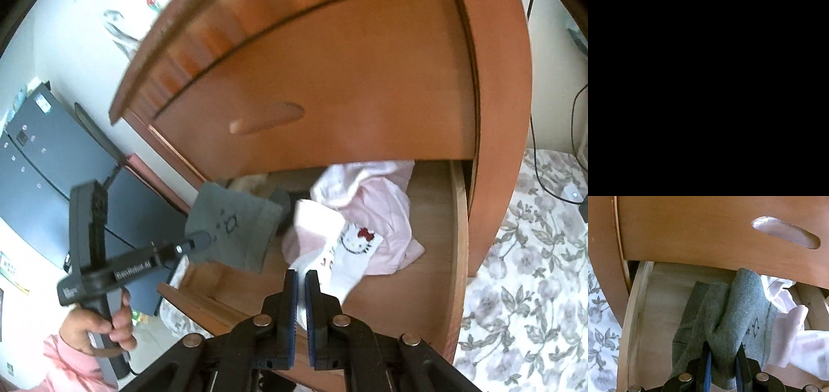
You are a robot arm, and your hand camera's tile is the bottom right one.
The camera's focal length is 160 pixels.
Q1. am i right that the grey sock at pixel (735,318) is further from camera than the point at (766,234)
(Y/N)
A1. N

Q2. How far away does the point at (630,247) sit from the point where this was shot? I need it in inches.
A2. Approximately 6.5 inches.

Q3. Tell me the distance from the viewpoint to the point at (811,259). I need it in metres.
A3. 0.189 metres or so.

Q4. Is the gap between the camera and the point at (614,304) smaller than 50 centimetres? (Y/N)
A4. Y

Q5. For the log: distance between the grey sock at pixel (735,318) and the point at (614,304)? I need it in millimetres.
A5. 215 millimetres

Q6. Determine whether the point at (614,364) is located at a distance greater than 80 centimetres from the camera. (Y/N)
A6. N

